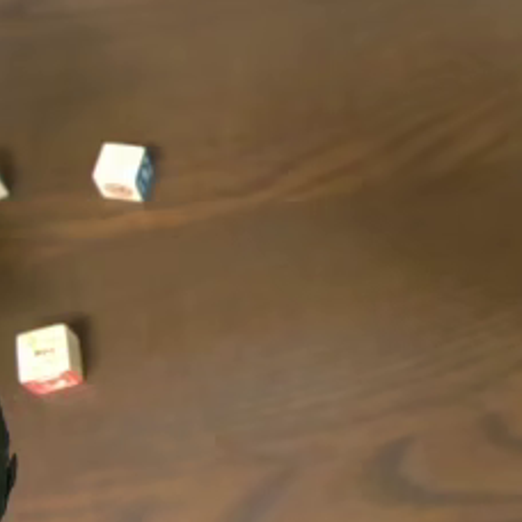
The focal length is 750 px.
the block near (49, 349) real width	35 mm
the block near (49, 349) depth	455 mm
